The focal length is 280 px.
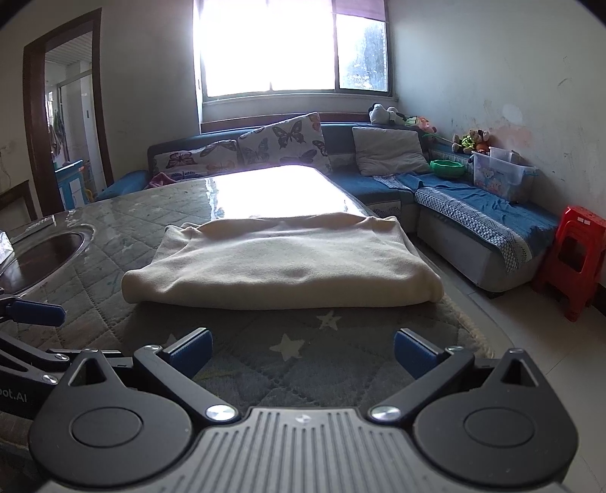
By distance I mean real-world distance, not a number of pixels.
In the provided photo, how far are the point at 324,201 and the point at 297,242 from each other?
8.13 inches

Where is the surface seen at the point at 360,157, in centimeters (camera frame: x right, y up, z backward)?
(43.1, 81.1, -197.1)

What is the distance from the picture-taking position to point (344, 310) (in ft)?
0.71

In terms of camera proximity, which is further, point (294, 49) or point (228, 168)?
point (294, 49)

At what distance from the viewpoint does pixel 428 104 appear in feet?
6.95

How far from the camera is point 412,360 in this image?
10.3 cm

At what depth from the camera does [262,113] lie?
2373 mm

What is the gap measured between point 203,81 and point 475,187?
2.51 metres

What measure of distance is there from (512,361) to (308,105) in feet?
9.35

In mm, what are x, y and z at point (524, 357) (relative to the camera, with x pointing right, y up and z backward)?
(67, -28, -63)

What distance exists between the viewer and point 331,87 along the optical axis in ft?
8.13

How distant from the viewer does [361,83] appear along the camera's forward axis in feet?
8.22

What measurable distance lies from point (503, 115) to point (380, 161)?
1036 millimetres

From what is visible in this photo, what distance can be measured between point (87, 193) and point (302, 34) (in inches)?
126.49

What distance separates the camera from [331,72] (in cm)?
239.3

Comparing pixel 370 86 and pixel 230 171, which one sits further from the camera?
pixel 370 86

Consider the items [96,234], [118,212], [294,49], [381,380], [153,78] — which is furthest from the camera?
[294,49]

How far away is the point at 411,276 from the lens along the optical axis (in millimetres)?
208

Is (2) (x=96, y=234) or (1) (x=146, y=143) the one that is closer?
(2) (x=96, y=234)

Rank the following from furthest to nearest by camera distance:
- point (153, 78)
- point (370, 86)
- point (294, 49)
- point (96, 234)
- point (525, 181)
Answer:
point (370, 86) → point (294, 49) → point (153, 78) → point (525, 181) → point (96, 234)

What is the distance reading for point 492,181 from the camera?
4.710 feet

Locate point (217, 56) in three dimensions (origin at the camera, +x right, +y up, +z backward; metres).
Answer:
(-0.825, 2.005, -2.055)

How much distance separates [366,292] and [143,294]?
180 millimetres
